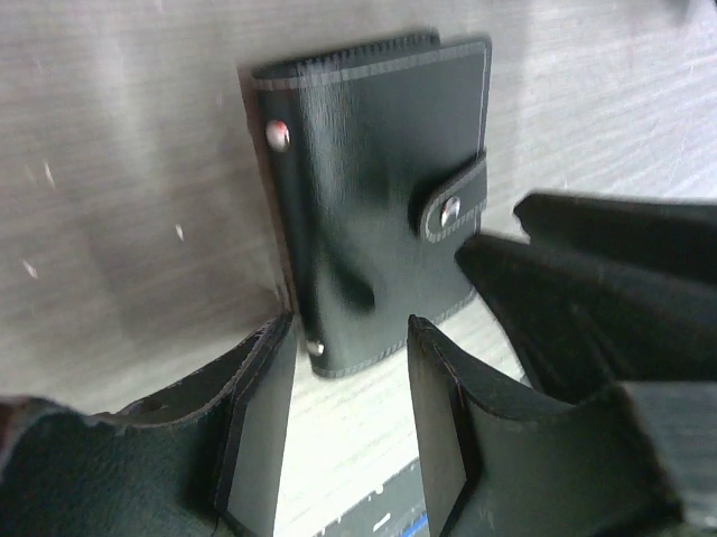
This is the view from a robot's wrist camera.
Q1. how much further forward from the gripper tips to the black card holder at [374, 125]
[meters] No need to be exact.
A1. Around 0.03 m

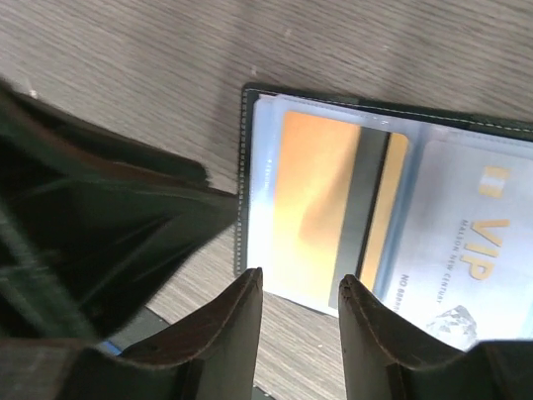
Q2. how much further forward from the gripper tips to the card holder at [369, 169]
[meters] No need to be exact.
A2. Around 0.04 m

